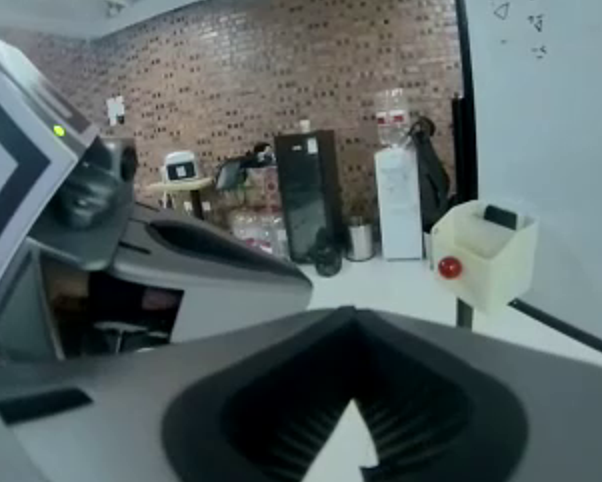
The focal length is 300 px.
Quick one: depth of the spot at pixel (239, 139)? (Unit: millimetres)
2721 millimetres
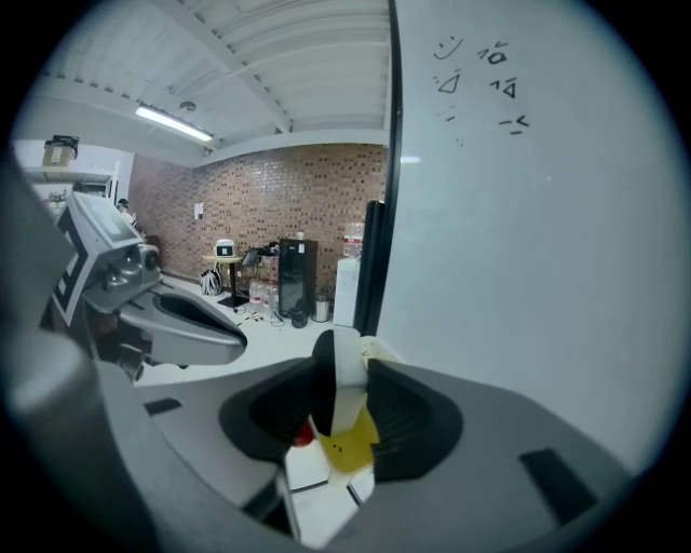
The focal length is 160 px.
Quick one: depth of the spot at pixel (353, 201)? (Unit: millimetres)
2097 millimetres
